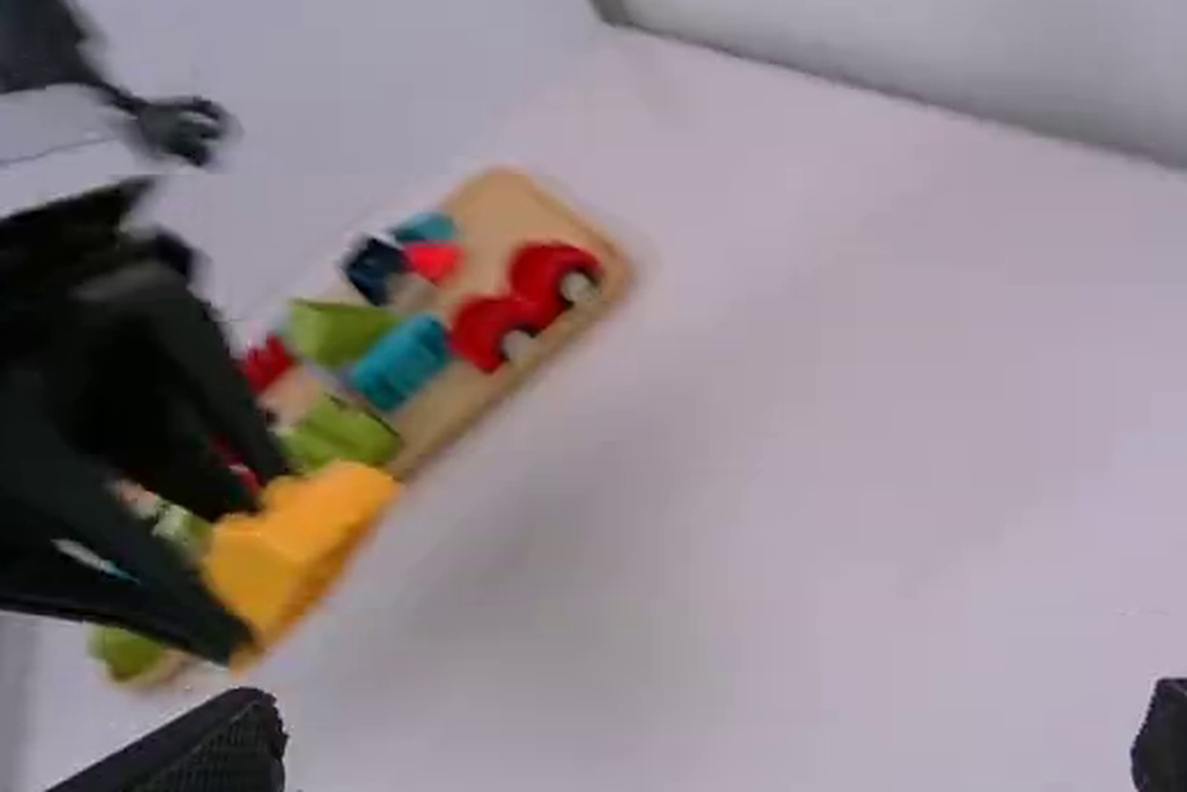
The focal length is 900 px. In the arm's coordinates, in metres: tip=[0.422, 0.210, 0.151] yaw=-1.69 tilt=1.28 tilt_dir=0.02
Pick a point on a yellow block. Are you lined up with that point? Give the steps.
Yellow block: pixel (272, 565)
Going straight down, the gripper lands: below the image
Error right in the image ≈ -0.118 m
Error up in the image ≈ 0.072 m
Image right, in the arm's axes = (cos(yaw), sin(yaw)) = (cos(-1.69), sin(-1.69)) = (-0.119, -0.993)
Image up, in the arm's axes = (-sin(yaw), cos(yaw)) = (0.993, -0.119)
Move = error right · image right + error up · image up = -0.118 · (-0.119, -0.993) + 0.072 · (0.993, -0.119) = (0.086, 0.109) m
Target = tip + move = (0.422, 0.210) + (0.086, 0.109) = (0.508, 0.319) m
Distance to move = √(0.086² + 0.109²) = 0.139 m
Lined up (within 0.02 m)? 0.139 ≥ 0.02, so no
